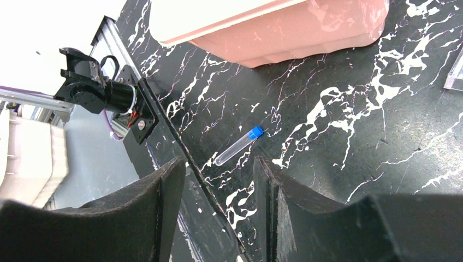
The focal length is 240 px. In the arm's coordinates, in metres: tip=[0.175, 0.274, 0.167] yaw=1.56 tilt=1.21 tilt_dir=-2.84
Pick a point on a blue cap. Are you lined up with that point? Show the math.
Blue cap: pixel (256, 132)
Where the gripper would land if it went straight down: (306, 171)
Offset right in the image ≈ -0.058 m
Offset up in the image ≈ 0.052 m
Image right, in the arm's axes = (cos(yaw), sin(yaw)) = (cos(1.56), sin(1.56)) = (0.011, 1.000)
Image up, in the arm's axes = (-sin(yaw), cos(yaw)) = (-1.000, 0.011)
Move = offset right · image right + offset up · image up = -0.058 · (0.011, 1.000) + 0.052 · (-1.000, 0.011) = (-0.053, -0.057) m
Goal = tip + move = (0.175, 0.274) + (-0.053, -0.057) = (0.122, 0.217) m
Length of the move = √((-0.053)² + (-0.057)²) = 0.078 m
Lined up (within 0.02 m)? 0.078 ≥ 0.02, so no
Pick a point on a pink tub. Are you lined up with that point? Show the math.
Pink tub: pixel (256, 32)
Where the gripper would land if it went straight down: (306, 171)
Offset right in the image ≈ 0.001 m
Offset up in the image ≈ 0.120 m
Image right, in the arm's axes = (cos(yaw), sin(yaw)) = (cos(1.56), sin(1.56)) = (0.011, 1.000)
Image up, in the arm's axes = (-sin(yaw), cos(yaw)) = (-1.000, 0.011)
Move = offset right · image right + offset up · image up = 0.001 · (0.011, 1.000) + 0.120 · (-1.000, 0.011) = (-0.120, 0.002) m
Goal = tip + move = (0.175, 0.274) + (-0.120, 0.002) = (0.055, 0.276) m
Length of the move = √((-0.120)² + 0.002²) = 0.120 m
Lined up (within 0.02 m)? 0.120 ≥ 0.02, so no
